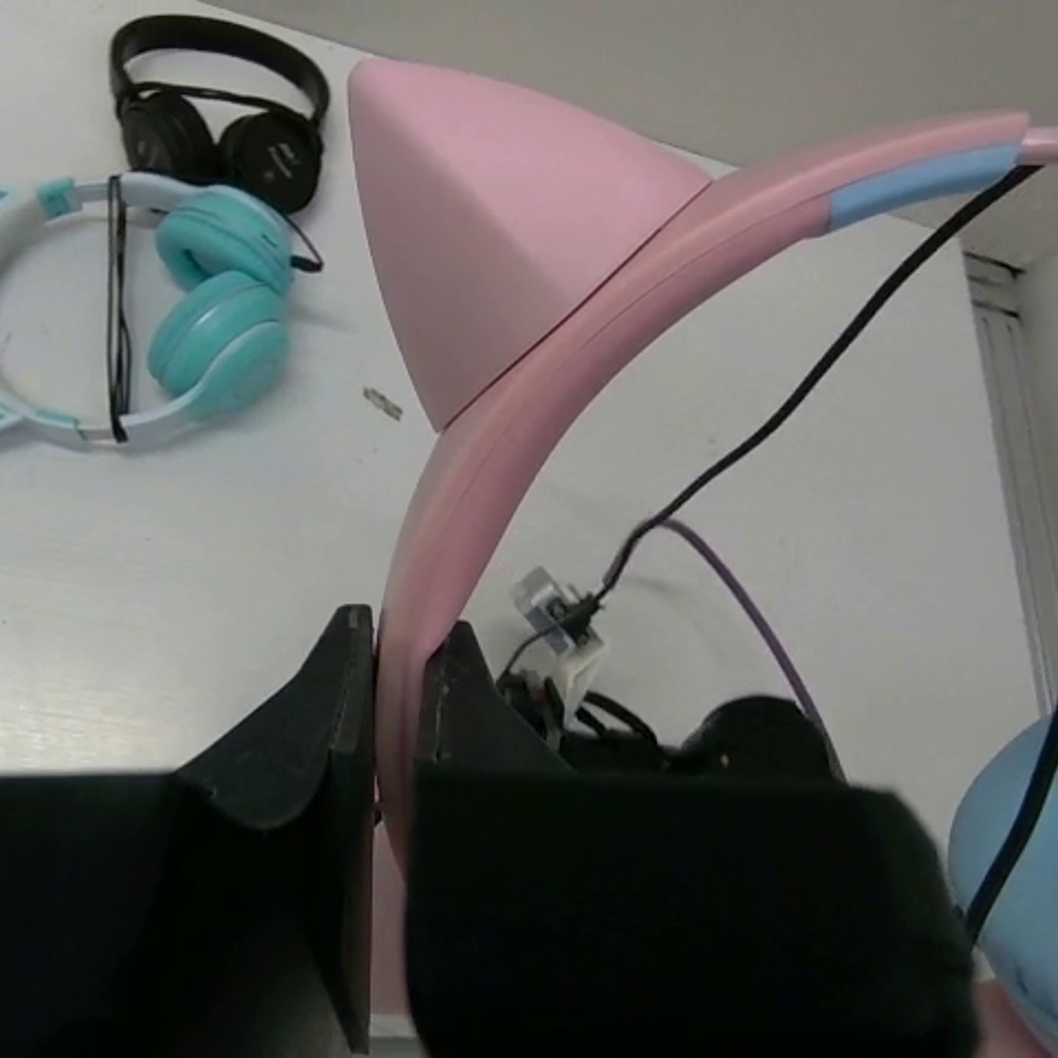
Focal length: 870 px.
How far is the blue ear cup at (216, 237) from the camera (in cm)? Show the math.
True span: about 8.0 cm
Edges: (157, 233), (289, 242)
Apparent span = sqrt((289 - 157)^2 + (242 - 233)^2) = 132 px
Depth = focal length * true span / apparent span = 870 * 8.0 / 132 = 52.7 cm
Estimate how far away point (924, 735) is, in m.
0.639
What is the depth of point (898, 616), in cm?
66.7
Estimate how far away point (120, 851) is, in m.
0.035
